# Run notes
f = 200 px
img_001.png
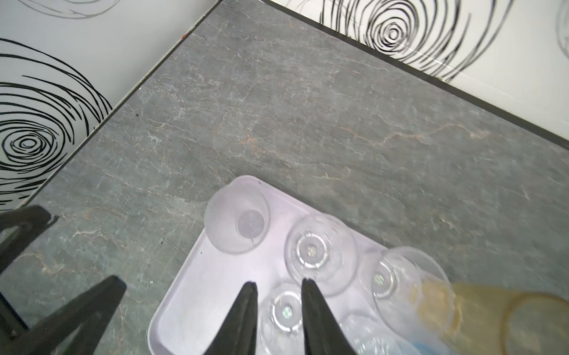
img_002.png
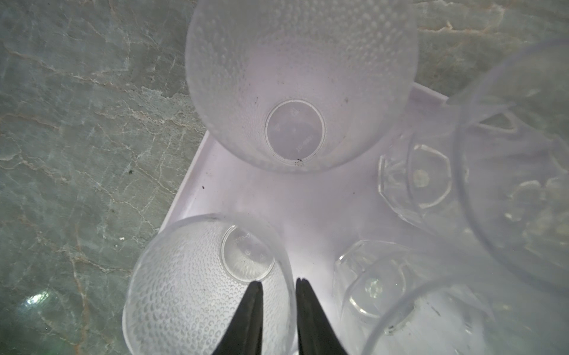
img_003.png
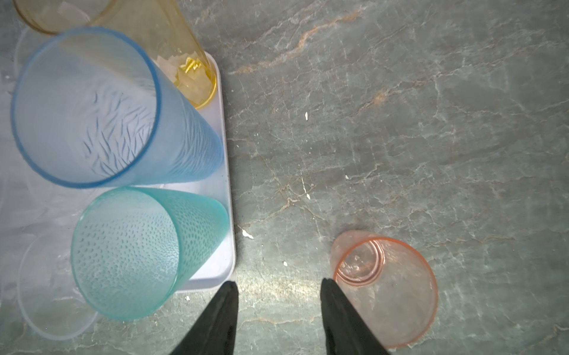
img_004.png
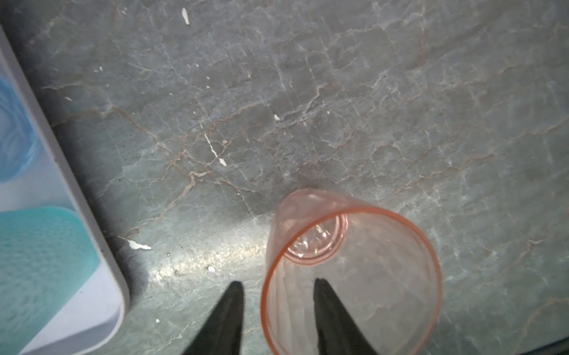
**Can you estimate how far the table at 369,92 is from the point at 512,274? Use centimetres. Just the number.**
20.2

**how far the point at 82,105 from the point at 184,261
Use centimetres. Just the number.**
11.9

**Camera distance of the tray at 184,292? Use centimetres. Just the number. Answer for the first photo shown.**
29.9

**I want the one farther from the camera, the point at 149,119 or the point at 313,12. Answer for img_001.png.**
point at 313,12

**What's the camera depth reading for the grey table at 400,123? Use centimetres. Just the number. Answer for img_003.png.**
22.4

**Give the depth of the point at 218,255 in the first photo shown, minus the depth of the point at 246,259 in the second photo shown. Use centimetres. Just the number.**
15.3

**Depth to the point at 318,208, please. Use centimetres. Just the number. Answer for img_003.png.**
22.9

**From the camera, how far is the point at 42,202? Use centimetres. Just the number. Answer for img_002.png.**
18.1

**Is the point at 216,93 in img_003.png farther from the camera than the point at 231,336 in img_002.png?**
yes

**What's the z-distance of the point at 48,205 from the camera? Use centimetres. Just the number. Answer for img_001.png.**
34.8

